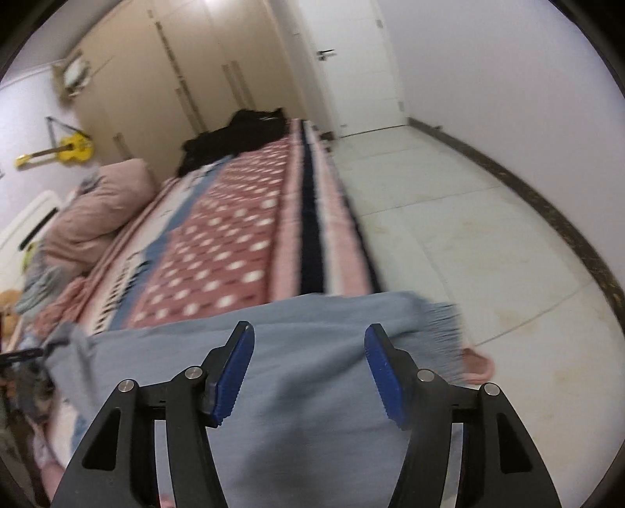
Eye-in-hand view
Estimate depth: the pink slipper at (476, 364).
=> Looks like 515 millimetres.
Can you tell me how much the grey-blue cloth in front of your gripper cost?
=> No, its price can't be seen.
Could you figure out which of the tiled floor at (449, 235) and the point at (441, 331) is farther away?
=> The tiled floor, it's more distant.
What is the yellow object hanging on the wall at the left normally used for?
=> Playing music
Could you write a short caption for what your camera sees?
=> Gripper over grey-blue cloth in a bedroom
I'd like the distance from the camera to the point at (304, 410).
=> 143 millimetres.
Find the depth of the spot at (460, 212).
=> That's 999 millimetres.
